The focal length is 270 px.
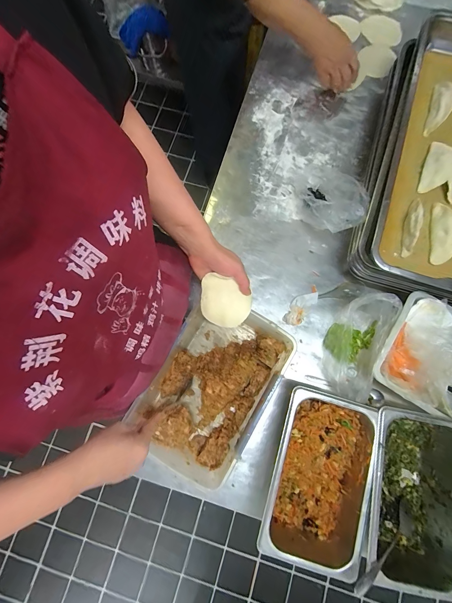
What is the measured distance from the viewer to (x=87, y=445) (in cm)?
35.6

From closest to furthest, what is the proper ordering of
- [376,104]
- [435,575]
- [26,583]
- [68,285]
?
[68,285] < [435,575] < [376,104] < [26,583]

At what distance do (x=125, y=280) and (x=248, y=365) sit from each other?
12.99 inches

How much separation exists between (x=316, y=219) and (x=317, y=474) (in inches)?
20.57

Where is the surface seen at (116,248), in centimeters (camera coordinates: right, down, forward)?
(-9.4, -4.5, 23.3)

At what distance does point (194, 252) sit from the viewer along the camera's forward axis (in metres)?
0.441

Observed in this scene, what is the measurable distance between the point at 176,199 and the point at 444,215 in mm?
490

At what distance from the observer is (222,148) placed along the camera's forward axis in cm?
131.3

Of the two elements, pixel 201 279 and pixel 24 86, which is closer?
pixel 24 86

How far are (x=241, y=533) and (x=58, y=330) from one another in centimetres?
132.0

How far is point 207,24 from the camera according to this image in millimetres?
831

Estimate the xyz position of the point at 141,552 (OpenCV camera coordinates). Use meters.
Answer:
(-0.341, 1.007, 1.093)

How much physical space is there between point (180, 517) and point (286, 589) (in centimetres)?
49.4

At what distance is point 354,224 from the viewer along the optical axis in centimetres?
53.3

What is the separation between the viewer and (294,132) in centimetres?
68.7

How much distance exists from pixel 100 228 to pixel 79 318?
0.247ft

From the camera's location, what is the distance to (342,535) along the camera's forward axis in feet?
1.515

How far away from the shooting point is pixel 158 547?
1.100 meters

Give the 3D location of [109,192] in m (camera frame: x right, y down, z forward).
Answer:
(-0.092, -0.086, 0.216)

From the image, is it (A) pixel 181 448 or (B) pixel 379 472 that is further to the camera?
(A) pixel 181 448

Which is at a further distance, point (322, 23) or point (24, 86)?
point (322, 23)

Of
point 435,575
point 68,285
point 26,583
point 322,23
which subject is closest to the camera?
point 68,285

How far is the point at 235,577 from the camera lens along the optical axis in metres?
1.094
